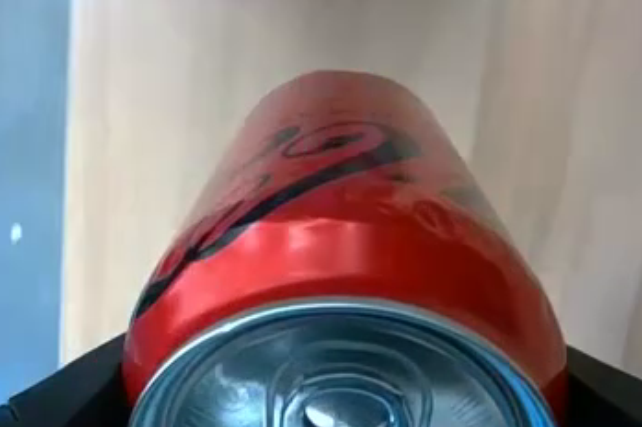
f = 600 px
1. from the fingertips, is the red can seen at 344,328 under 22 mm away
No
